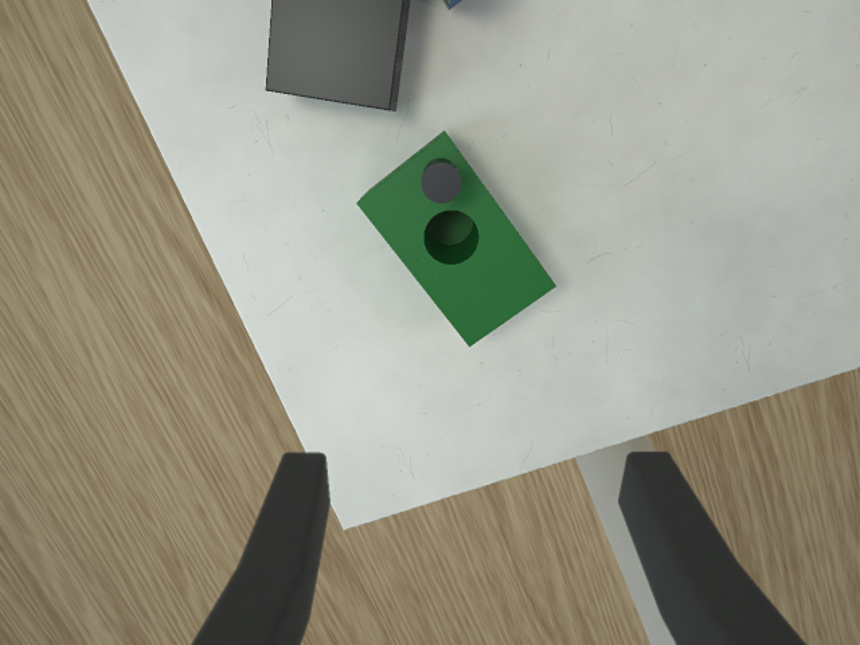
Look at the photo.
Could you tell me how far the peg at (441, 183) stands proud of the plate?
About 1.4 inches.
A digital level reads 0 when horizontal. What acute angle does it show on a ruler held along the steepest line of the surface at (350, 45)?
About 0 deg.
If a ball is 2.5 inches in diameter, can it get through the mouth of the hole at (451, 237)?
No.
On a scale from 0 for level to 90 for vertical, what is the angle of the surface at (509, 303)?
About 0 deg.
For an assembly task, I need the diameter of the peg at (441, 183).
About 0.7 inches.
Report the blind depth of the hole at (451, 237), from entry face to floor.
About 2.2 inches.
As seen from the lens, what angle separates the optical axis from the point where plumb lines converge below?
About 18 deg.
